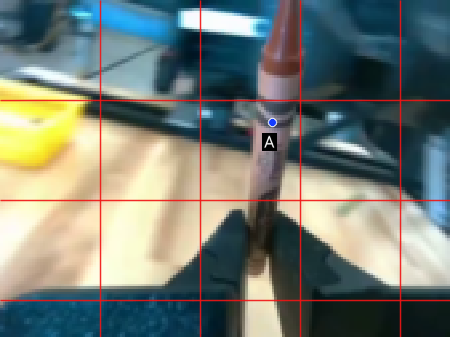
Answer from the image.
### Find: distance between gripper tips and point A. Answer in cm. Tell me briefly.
Estimated at 4.9 centimetres.

